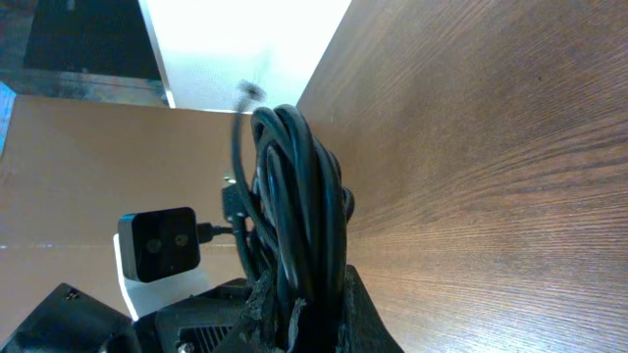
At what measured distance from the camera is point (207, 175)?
93.8cm

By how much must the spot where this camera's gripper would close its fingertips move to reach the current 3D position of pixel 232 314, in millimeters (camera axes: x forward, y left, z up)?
(63, 39, -34)

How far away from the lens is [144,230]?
19.6 cm

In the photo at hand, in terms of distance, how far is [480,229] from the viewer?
275 mm

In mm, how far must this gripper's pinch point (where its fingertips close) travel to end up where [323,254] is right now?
17

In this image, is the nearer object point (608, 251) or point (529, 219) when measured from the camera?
point (608, 251)

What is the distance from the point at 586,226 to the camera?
195 mm

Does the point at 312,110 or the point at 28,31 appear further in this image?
the point at 28,31

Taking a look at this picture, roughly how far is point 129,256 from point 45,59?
103.4 centimetres

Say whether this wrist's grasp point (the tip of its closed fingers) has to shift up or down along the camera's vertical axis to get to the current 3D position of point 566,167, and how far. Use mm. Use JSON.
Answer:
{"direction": "up", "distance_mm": 40}

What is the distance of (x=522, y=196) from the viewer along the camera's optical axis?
237 millimetres

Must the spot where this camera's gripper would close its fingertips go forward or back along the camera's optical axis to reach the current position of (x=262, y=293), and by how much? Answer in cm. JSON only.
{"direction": "back", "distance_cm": 1.9}

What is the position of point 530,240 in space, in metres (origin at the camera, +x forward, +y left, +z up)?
(0.230, -0.159, -0.048)

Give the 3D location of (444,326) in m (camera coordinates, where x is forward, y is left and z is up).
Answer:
(0.311, -0.130, -0.149)

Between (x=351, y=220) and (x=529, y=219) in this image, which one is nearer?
(x=529, y=219)

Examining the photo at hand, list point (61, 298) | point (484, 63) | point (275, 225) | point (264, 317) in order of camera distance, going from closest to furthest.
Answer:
point (264, 317) < point (275, 225) < point (61, 298) < point (484, 63)

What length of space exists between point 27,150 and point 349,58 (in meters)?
0.866

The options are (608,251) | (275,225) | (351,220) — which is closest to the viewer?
(275,225)

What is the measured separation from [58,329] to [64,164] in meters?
0.818

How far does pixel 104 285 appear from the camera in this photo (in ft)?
2.619

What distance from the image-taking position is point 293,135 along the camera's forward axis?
9.6 centimetres

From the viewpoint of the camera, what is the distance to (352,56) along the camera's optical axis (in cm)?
56.3

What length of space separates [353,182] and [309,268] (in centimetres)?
46.3

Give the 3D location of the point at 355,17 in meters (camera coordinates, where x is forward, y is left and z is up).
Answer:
(0.559, -0.078, 0.279)

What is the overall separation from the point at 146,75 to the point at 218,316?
96.4 centimetres

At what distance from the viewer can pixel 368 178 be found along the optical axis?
48.7 centimetres

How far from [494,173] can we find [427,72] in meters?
0.150
